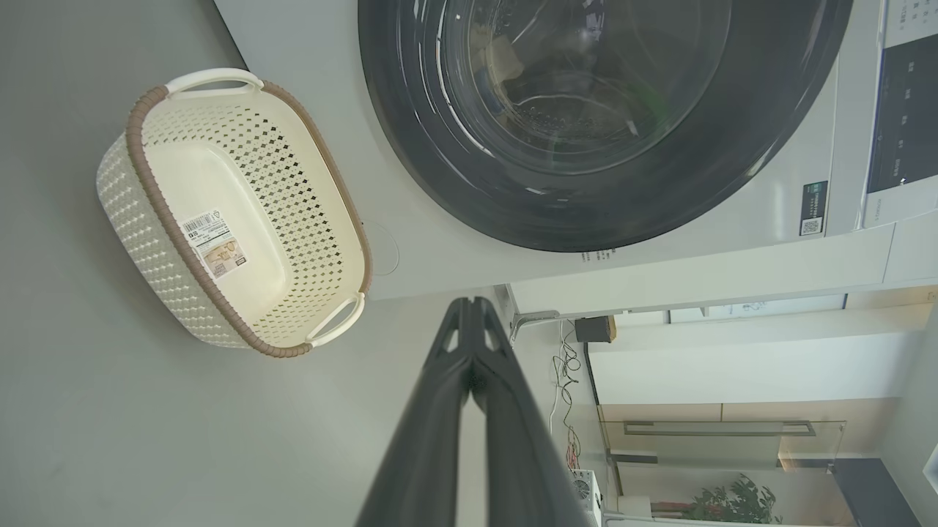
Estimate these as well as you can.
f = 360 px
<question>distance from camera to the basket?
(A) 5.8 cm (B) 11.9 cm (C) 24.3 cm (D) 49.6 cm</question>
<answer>D</answer>
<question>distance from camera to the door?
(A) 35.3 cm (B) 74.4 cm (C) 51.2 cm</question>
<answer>A</answer>
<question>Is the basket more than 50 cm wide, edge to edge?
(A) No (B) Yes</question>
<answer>A</answer>
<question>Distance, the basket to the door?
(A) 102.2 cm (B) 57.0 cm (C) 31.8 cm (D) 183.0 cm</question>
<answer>B</answer>
